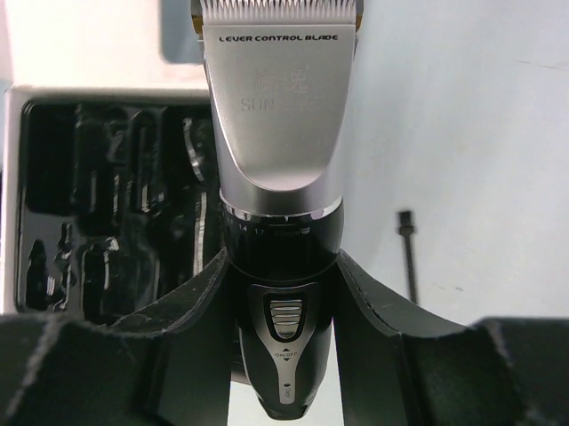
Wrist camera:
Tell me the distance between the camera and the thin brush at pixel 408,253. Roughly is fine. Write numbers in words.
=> two hundred seventy-three millimetres
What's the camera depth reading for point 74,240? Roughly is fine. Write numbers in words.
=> two hundred ninety-three millimetres
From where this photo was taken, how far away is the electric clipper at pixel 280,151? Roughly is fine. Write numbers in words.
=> ninety-eight millimetres
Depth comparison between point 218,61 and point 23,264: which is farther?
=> point 23,264
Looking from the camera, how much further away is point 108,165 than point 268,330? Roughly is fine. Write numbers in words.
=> one hundred ninety-nine millimetres
